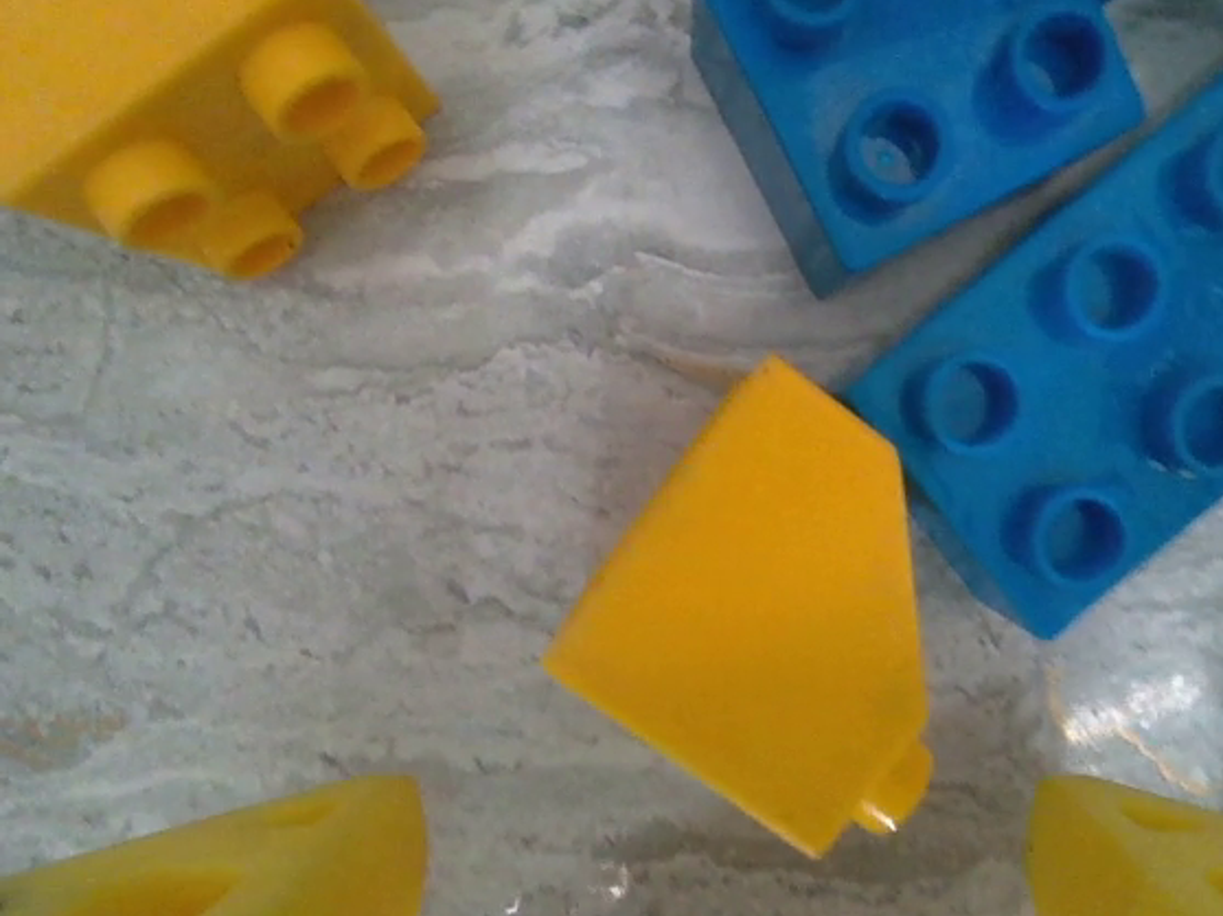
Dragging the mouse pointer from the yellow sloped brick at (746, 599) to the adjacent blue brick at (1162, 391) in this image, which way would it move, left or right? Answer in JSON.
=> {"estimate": "right"}
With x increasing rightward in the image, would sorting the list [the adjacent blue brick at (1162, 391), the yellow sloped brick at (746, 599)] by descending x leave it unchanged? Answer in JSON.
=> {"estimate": "yes"}
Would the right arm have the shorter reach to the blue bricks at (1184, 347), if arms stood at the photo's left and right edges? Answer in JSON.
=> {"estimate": "yes"}
